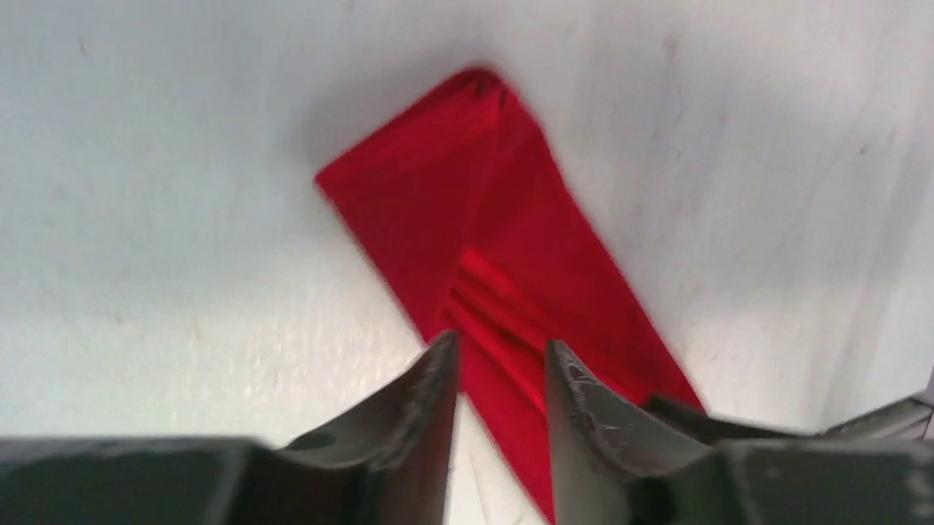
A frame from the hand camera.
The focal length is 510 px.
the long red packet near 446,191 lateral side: left
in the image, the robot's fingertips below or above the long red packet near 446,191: below
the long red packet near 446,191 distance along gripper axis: 6.5 centimeters
